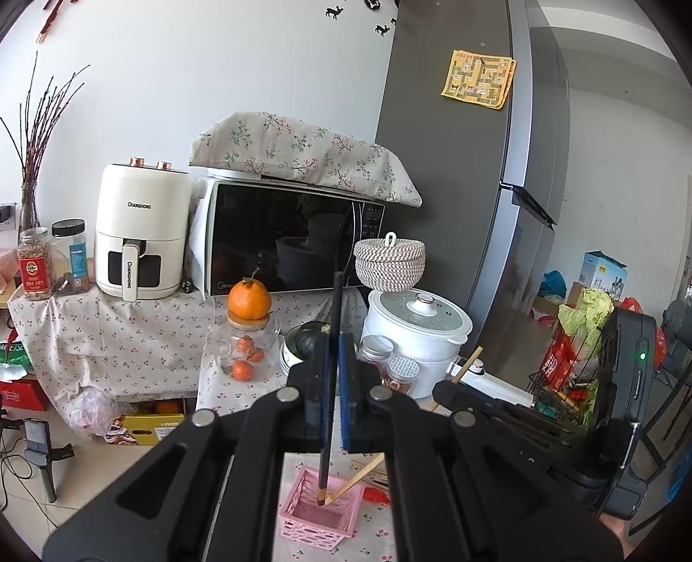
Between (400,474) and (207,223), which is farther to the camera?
(207,223)

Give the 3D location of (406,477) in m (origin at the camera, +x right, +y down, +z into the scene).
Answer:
(0.014, 0.043, 0.047)

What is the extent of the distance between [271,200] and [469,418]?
541mm

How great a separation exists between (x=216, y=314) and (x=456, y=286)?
658 mm

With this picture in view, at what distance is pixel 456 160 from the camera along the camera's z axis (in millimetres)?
712

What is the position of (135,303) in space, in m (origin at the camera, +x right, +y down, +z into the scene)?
(-0.463, 0.054, 0.463)

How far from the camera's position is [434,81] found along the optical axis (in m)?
0.710

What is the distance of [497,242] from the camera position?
0.645 meters

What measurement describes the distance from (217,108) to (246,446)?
2.868ft

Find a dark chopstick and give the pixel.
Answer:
(336, 299)

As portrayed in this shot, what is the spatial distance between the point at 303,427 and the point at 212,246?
503mm

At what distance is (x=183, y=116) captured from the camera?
0.576 metres

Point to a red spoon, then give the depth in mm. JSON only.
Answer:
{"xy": [376, 495], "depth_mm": 308}

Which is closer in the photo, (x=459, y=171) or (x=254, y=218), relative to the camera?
(x=254, y=218)

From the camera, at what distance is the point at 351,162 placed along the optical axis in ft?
1.925

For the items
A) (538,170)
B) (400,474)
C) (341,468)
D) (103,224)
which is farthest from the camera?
(538,170)

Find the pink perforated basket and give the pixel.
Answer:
(301, 530)

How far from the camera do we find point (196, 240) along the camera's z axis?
0.534 metres

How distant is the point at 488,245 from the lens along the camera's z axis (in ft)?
2.194

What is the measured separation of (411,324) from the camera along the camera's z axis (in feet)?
1.589
